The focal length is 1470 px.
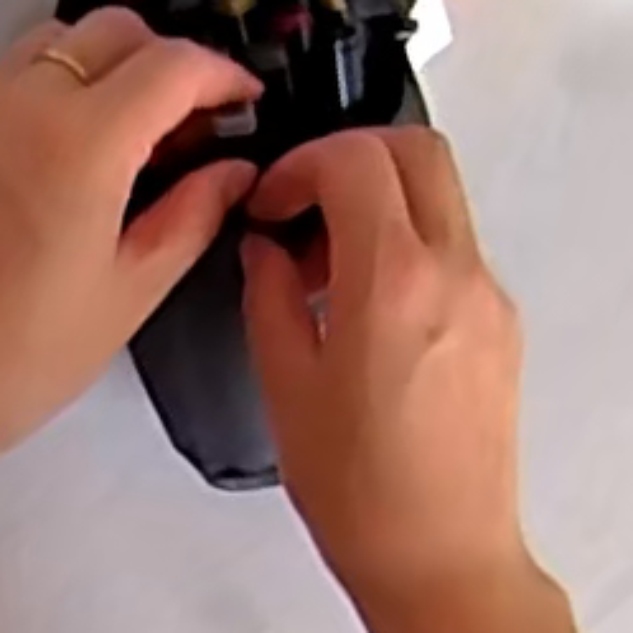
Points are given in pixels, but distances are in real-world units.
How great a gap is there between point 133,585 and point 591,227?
0.222 m

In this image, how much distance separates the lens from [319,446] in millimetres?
378

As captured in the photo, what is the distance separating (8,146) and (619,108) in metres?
0.302

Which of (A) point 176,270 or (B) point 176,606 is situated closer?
(A) point 176,270

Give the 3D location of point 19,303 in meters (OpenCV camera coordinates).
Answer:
(-0.071, -0.003, 0.352)

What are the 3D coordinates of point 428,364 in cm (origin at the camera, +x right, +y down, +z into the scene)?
(2.8, 1.2, 37.3)

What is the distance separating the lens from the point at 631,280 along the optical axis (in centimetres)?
57.3

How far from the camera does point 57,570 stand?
0.530m

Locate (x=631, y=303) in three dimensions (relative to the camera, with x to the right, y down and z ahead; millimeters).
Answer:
(121, -5, 570)

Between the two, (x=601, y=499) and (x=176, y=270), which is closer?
(x=176, y=270)

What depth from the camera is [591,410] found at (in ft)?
1.832

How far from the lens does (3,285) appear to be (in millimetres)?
349

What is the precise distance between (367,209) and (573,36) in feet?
0.759

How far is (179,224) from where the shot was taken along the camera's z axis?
0.392 meters

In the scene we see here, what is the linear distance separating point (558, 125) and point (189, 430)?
19.4 centimetres

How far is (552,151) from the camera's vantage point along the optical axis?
1.894ft

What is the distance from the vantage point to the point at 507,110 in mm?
575

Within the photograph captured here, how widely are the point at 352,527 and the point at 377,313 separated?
55 millimetres

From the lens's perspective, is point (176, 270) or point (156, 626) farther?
point (156, 626)

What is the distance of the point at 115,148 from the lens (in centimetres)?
36.1

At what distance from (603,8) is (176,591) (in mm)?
279
